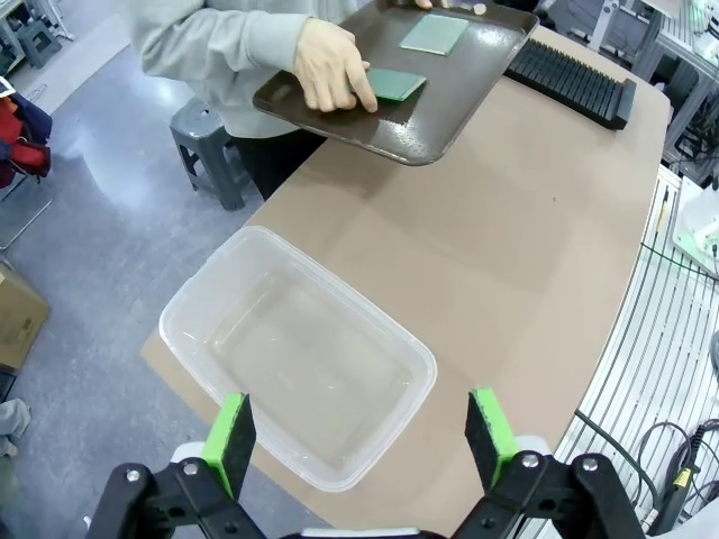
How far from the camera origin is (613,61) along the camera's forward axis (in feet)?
7.07

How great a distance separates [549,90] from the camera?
0.74m

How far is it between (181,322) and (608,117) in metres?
0.89

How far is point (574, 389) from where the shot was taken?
0.52 metres

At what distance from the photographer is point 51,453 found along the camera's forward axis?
51.00 inches

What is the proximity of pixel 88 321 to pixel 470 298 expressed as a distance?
1705 millimetres

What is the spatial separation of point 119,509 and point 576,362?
605 millimetres

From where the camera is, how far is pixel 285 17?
0.44m

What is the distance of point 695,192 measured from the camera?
31.15 inches

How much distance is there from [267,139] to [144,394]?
1.20m

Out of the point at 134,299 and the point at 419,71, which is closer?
the point at 419,71

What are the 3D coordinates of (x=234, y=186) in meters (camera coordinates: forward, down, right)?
(1.637, -0.370, -0.535)

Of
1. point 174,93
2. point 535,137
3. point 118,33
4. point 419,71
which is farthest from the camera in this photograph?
point 118,33

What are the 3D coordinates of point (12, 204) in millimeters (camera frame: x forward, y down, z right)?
(1875, -443, -2222)

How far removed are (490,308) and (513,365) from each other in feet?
0.30

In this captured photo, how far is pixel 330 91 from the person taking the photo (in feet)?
1.52

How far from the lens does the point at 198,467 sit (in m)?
0.09

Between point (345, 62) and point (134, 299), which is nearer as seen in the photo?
point (345, 62)

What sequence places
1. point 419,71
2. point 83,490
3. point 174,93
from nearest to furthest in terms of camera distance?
point 419,71
point 83,490
point 174,93

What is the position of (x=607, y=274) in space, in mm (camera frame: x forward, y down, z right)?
(591, 1, 411)

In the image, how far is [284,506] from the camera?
122.3 cm

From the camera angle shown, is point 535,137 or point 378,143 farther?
point 535,137

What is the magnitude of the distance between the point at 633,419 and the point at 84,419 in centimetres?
187.9
